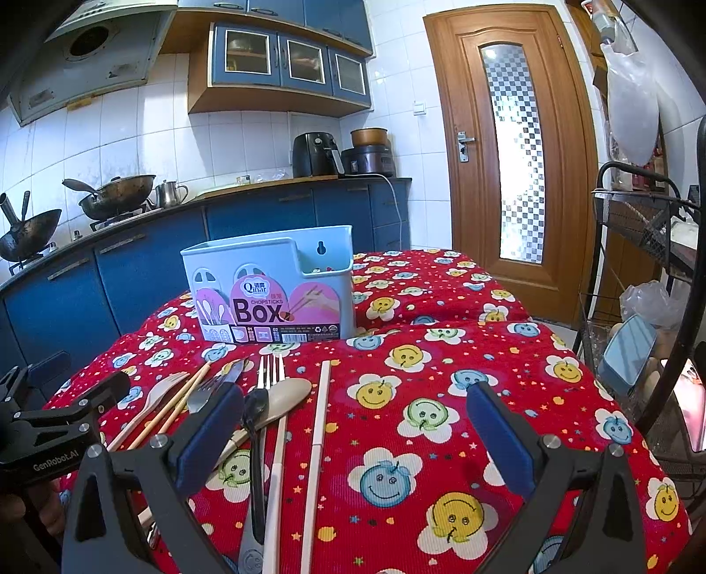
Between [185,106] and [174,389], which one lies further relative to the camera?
[185,106]

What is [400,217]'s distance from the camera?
1561 millimetres

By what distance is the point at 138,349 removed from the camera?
0.284 metres

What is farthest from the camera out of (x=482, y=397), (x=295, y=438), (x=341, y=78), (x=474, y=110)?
(x=341, y=78)

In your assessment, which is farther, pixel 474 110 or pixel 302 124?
pixel 302 124

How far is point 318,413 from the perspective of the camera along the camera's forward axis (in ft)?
0.560

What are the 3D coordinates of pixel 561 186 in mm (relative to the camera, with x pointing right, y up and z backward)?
(1056, 612, -968)

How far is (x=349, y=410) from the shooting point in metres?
0.176

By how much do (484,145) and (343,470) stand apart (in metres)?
1.563

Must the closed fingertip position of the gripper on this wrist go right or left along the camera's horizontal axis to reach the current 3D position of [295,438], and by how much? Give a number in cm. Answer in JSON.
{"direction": "left", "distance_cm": 3.9}

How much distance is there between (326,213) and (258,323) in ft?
3.132

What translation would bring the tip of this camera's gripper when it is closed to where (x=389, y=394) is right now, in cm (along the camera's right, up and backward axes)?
(2.5, -2.6, -5.6)

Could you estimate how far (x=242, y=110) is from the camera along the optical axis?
3.681 feet

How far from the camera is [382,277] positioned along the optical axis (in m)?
0.420

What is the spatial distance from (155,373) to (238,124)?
1463 millimetres

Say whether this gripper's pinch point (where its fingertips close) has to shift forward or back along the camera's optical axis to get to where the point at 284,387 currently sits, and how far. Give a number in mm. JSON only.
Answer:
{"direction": "forward", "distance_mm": 64}

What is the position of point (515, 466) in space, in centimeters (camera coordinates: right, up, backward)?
(5.0, -4.9, -6.2)

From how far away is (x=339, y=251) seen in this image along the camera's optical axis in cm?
29.5

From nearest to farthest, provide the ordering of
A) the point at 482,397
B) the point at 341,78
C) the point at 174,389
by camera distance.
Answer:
the point at 482,397 → the point at 174,389 → the point at 341,78

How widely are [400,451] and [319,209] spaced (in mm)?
1085

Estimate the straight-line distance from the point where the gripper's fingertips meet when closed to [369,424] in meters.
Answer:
0.052

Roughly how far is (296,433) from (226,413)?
0.281 ft

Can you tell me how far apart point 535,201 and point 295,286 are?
1.423 meters

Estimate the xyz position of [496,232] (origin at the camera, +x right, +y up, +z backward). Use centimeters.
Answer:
(78.7, 41.3, -131.0)

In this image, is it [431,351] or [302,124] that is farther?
[302,124]

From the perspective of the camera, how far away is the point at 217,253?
0.246 m

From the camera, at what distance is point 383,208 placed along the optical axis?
4.641ft
